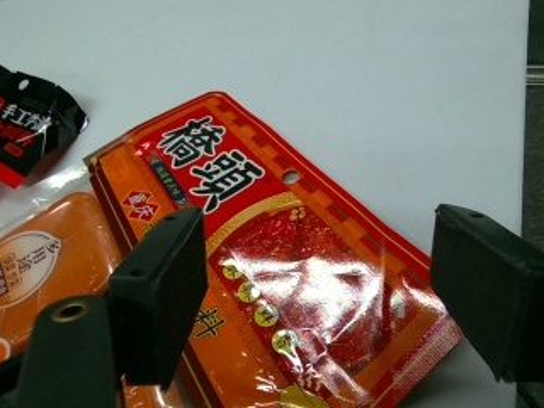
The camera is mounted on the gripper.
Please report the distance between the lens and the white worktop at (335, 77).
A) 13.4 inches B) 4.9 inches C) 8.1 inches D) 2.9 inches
C
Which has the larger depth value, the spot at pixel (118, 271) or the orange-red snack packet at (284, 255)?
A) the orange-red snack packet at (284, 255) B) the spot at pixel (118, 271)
A
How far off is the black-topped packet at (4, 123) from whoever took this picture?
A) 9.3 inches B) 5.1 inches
A
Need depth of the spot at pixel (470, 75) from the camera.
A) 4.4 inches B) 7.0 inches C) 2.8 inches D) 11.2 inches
B
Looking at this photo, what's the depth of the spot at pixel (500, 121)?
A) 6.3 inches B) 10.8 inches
A
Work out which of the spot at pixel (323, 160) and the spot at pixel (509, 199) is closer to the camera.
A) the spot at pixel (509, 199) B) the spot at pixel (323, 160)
A
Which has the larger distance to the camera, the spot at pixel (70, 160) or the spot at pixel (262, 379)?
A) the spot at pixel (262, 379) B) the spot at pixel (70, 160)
B
